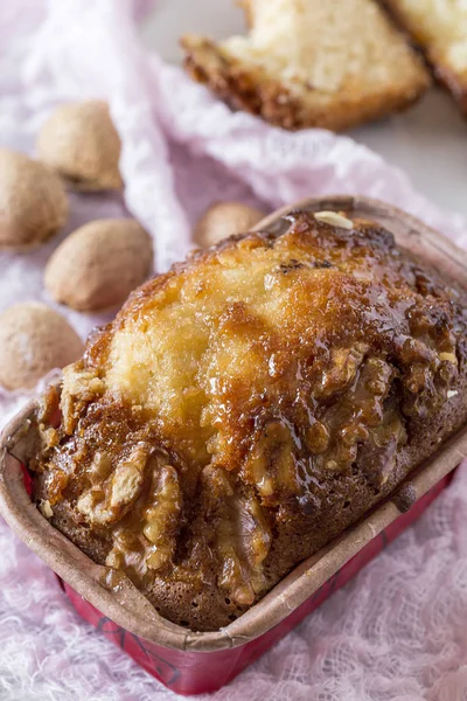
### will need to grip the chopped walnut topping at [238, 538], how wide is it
13 mm

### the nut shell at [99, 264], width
26 mm

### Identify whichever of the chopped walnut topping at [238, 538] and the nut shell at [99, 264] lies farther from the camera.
the nut shell

